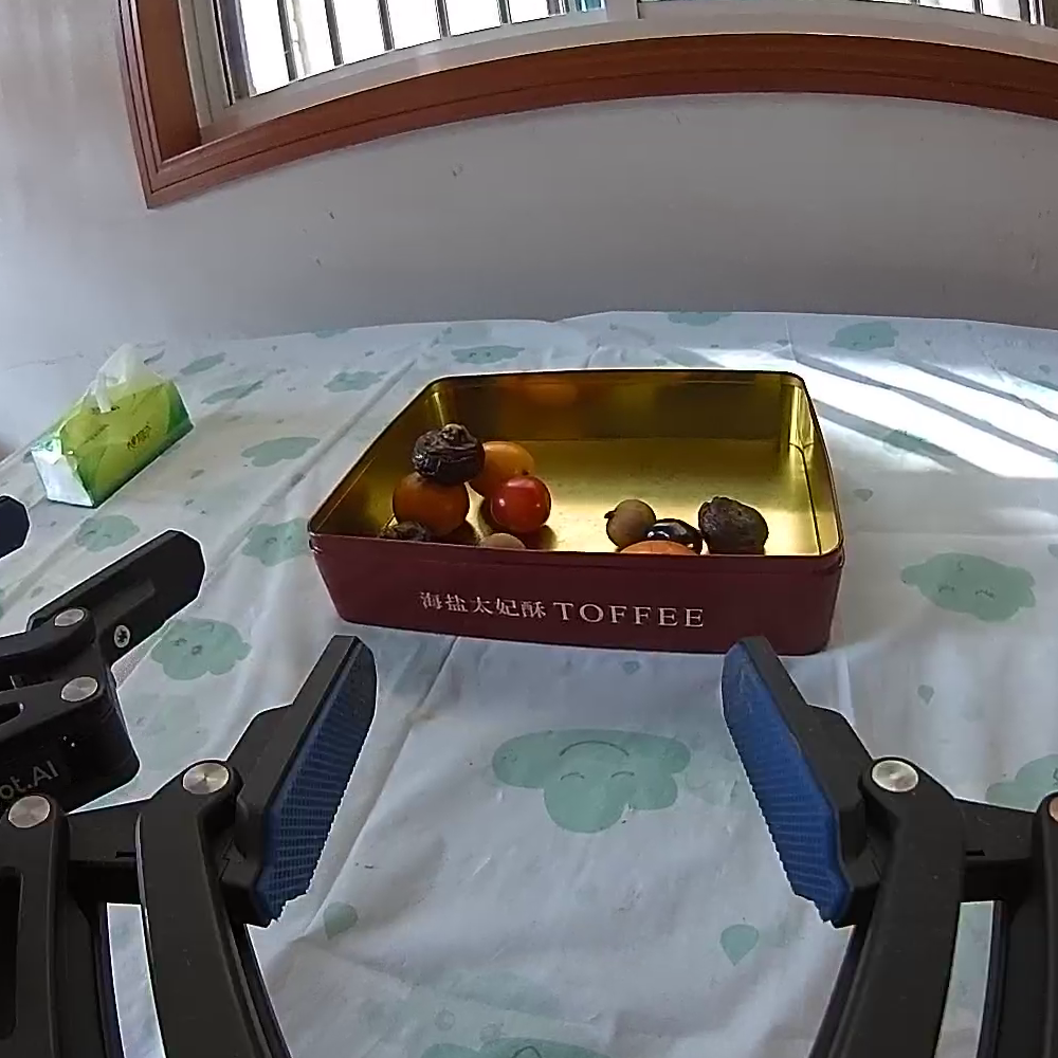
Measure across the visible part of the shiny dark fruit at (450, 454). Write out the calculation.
Real size ≈ 3.7 cm
Opposite edges: (412, 454), (484, 454)
Size in pixels = 484 - 412 = 72 px
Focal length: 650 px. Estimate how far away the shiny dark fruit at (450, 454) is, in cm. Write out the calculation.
Distance = focal length × real size / size in pixels = 650 × 3.7 / 72 = 33.4 cm
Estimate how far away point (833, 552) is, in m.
0.225
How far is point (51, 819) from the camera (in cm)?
5.9
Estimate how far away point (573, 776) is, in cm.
21.8
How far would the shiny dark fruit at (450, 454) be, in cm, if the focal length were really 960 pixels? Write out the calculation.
Distance = focal length × real size / size in pixels = 960 × 3.7 / 72 = 49.3 cm
